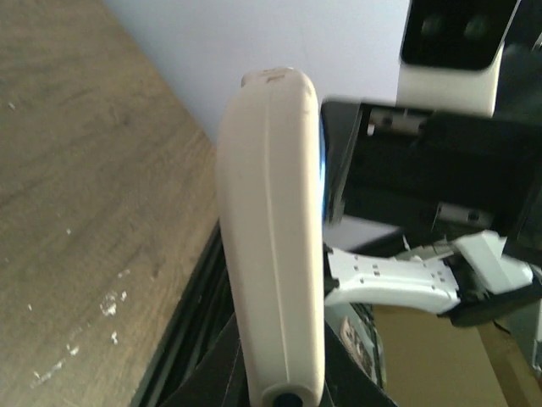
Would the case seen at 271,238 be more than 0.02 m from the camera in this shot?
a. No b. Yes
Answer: b
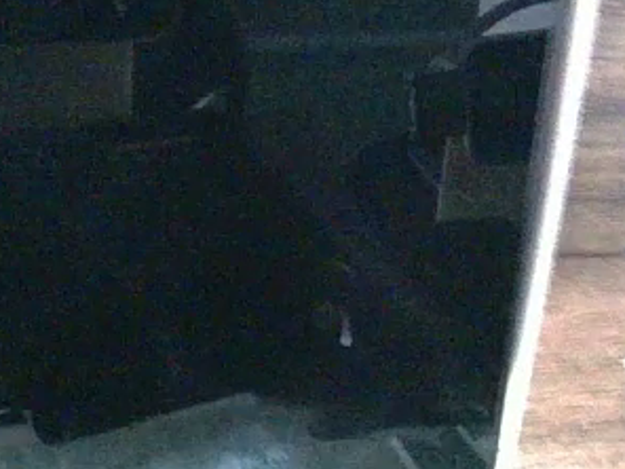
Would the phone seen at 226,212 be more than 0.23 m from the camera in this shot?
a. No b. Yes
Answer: a
